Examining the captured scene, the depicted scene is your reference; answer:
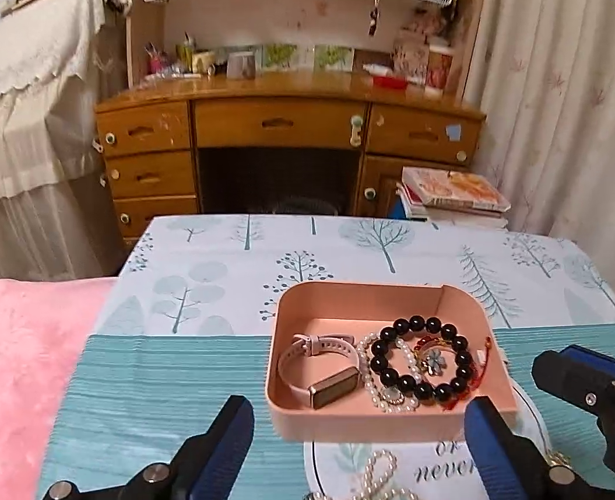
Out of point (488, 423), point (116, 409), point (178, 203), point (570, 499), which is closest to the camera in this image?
point (570, 499)

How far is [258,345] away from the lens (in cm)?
30.6

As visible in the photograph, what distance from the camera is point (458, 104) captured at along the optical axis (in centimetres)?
98.9

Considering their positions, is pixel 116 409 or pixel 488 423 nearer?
pixel 488 423

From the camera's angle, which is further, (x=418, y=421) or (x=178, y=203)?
(x=178, y=203)

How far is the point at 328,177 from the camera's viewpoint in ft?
4.53

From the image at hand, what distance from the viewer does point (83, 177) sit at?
3.456 ft

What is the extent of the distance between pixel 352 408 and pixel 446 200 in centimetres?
64.4

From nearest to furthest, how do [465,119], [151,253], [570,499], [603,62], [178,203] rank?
[570,499] < [151,253] < [603,62] < [465,119] < [178,203]

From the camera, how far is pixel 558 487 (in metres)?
0.05

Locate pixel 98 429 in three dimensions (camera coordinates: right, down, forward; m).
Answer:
(-0.177, 0.134, 0.230)

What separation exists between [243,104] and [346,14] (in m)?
0.67

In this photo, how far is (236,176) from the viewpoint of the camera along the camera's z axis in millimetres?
1334

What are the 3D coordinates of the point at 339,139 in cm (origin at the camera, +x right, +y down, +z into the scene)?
(8.4, -32.0, 99.5)

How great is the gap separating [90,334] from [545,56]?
104.6cm

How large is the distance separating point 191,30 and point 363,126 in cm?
91.1

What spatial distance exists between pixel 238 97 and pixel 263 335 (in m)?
0.81

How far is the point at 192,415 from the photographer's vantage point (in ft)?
0.81

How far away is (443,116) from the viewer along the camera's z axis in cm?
93.0

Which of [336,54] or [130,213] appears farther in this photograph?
[336,54]

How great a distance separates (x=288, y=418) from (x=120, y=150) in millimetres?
1077

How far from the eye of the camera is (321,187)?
140.9 cm

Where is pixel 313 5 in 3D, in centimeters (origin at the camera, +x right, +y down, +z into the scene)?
(-1.2, -98.9, 119.7)
